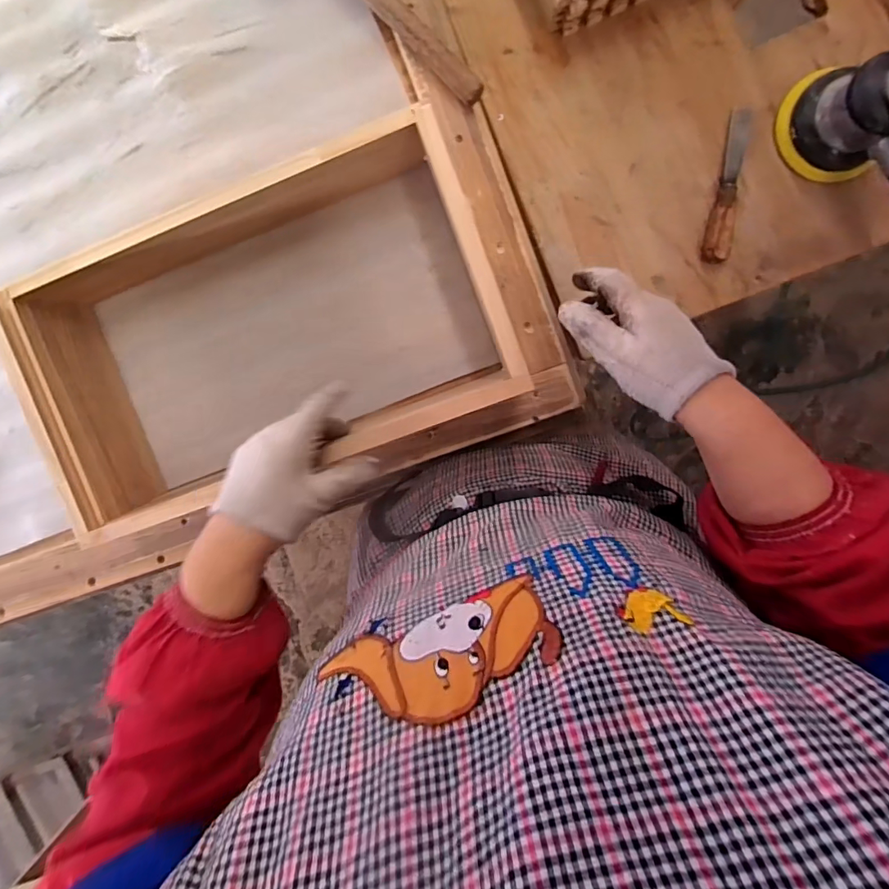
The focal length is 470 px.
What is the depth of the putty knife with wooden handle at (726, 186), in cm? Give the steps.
Endpoints: (739, 109), (713, 264)
Actual size ≈ 17.2 cm
Size in pixels = √((739 − 713)² + (264 − 109)²) = 157 px
Distance from the camera = focal length × actual size / size in pixels = 470 × 17.2 / 157 = 51.5 cm
